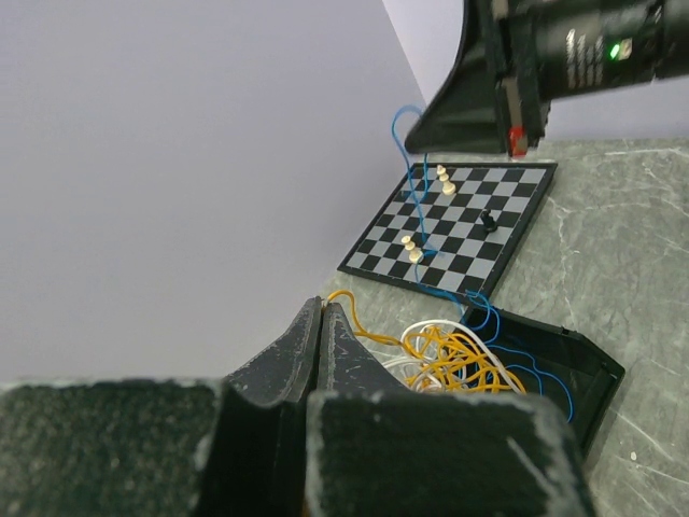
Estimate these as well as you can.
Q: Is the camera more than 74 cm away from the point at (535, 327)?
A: Nope.
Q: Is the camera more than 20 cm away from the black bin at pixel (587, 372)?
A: Yep.
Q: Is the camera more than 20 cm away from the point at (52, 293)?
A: Yep.
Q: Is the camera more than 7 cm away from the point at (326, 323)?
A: Yep.
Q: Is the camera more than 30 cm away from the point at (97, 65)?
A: Yep.
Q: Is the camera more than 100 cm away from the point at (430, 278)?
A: Nope.
